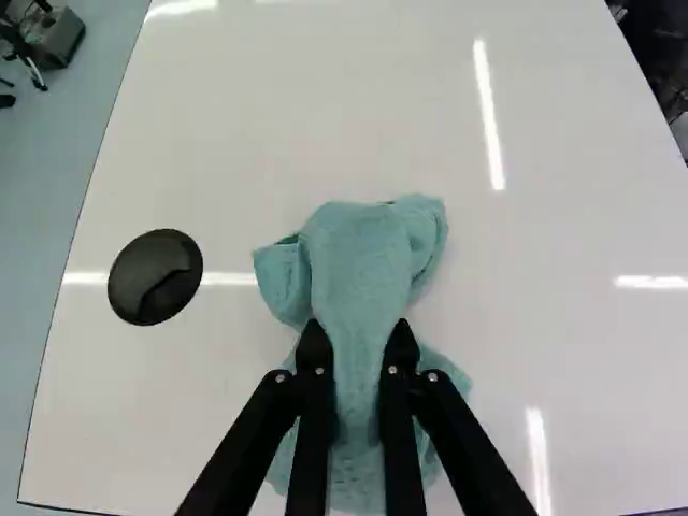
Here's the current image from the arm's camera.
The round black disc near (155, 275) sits 22.9 cm from the camera.
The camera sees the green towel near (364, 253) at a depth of 13.5 cm.
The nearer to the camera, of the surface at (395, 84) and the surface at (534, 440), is the surface at (534, 440).
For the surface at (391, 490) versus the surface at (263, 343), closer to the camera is the surface at (391, 490).
